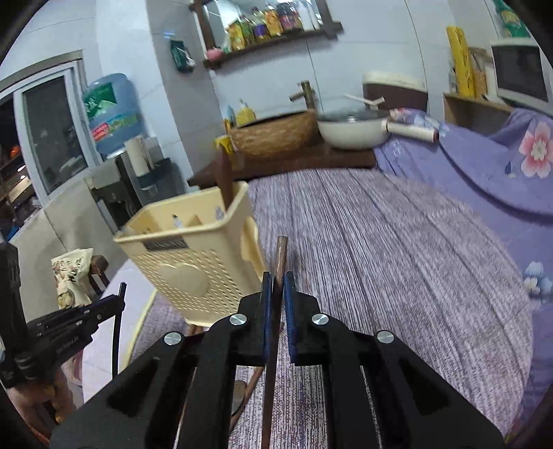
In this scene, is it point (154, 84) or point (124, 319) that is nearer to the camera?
point (124, 319)

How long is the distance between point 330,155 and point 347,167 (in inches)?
2.89

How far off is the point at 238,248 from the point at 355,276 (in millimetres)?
169

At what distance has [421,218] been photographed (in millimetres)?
304

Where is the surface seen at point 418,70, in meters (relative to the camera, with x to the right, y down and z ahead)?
(0.711, -0.763, 0.670)

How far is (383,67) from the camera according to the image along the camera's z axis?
2.424ft

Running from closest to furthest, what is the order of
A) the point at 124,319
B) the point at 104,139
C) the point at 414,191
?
the point at 124,319 < the point at 414,191 < the point at 104,139

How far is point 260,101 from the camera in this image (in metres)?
1.03

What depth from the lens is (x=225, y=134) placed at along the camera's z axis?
1160mm

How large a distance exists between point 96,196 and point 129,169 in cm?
34.8

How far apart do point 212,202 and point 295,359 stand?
0.18 metres

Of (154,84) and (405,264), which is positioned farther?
(154,84)

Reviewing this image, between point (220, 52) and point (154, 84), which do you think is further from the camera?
point (220, 52)

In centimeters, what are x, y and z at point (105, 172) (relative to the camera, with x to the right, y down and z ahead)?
(-77.4, -23.0, 71.5)

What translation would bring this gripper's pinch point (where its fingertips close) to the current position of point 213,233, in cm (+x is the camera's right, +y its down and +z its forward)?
(-4.5, -2.9, 1.5)

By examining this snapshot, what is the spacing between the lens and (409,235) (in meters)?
0.28

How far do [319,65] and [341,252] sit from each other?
994 millimetres

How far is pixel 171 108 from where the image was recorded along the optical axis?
2.553 ft

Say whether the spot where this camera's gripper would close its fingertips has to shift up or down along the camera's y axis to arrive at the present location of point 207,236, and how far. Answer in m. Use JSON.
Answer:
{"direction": "up", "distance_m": 0.027}

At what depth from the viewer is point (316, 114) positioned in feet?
2.54

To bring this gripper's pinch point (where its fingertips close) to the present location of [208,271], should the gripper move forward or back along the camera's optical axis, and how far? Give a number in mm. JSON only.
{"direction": "forward", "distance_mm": 42}

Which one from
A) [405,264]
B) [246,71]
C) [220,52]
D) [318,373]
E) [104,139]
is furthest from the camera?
[246,71]

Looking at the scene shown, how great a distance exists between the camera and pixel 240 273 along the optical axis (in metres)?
0.17

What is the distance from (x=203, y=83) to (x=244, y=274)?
1195 millimetres

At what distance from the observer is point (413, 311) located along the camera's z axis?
188 millimetres

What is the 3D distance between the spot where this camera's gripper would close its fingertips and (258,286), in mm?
73

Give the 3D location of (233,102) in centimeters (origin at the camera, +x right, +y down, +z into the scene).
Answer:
(-24.6, -69.3, 106.7)
